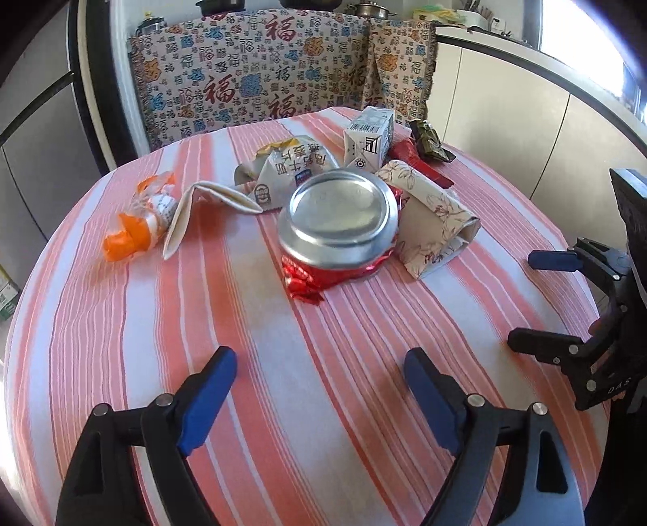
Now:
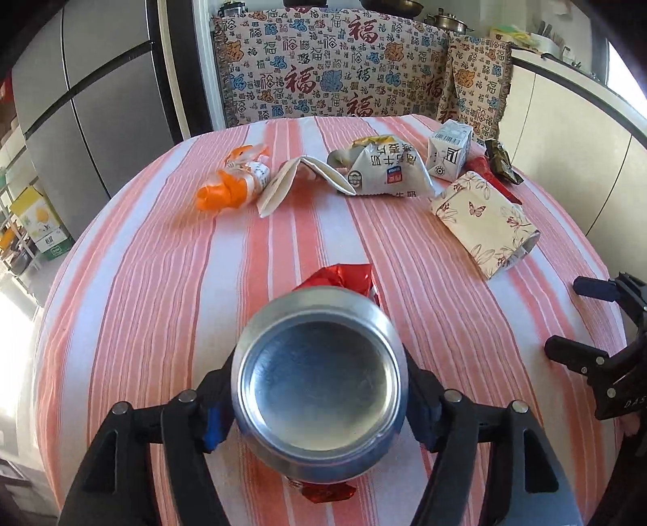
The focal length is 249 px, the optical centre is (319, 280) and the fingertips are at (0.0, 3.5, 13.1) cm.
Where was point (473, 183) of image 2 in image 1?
[395, 173]
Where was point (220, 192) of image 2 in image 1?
[121, 241]
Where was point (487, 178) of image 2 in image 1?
[412, 163]
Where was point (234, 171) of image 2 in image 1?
[137, 211]
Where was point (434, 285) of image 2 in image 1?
[362, 297]
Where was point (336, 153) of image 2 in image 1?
[242, 167]
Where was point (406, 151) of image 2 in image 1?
[314, 151]
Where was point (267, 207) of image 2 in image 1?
[170, 246]
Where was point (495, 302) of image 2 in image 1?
[437, 301]
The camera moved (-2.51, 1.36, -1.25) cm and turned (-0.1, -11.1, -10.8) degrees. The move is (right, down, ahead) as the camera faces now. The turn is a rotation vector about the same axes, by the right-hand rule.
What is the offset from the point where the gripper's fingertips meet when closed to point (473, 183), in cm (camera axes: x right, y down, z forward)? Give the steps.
Same point in image 1: (395, 173)
Lens distortion: too large to triangulate
Estimated depth ~ 16.0 cm
Right of the camera ~ 12.3 cm
Down from the camera ~ -7.7 cm
Offset = (right, down, depth) - fingertips = (12.3, -7.7, 16.0) - (0.0, 3.5, 13.1) = (12.3, -11.2, 2.9) cm
Would the fingertips close on that exact spot? no
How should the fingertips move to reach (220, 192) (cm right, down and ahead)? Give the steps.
Same point in image 1: (121, 241)
Lens distortion: too large to triangulate
Estimated depth ~ 15.6 cm
Right of the camera ~ -6.9 cm
Down from the camera ~ -6.1 cm
Offset = (right, down, depth) - fingertips = (-6.9, -6.1, 15.6) - (0.0, 3.5, 13.1) = (-6.9, -9.6, 2.5) cm
Would the fingertips close on that exact spot? no
